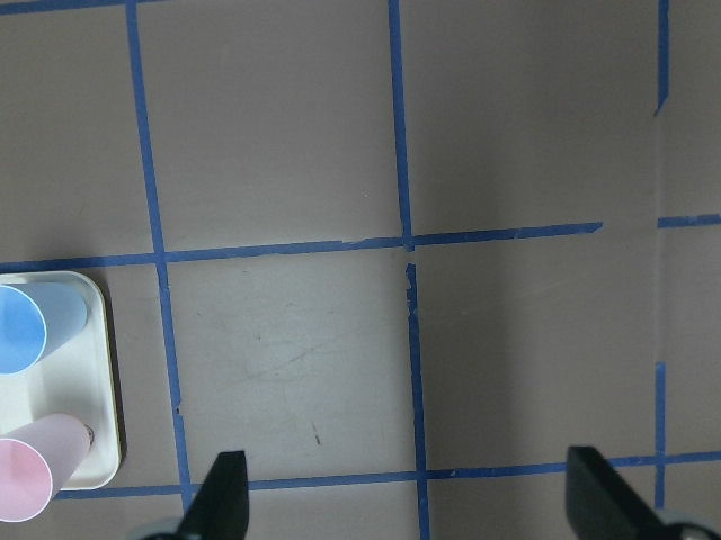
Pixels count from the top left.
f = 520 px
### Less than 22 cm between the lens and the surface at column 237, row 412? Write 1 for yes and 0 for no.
0

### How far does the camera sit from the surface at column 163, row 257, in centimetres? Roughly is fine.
about 51 cm

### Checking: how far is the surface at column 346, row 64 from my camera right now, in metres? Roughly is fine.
about 0.48 m

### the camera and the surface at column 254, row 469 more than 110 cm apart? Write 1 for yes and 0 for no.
0

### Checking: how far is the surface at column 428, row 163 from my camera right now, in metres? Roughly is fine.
about 0.49 m

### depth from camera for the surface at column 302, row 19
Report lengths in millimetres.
about 478 mm

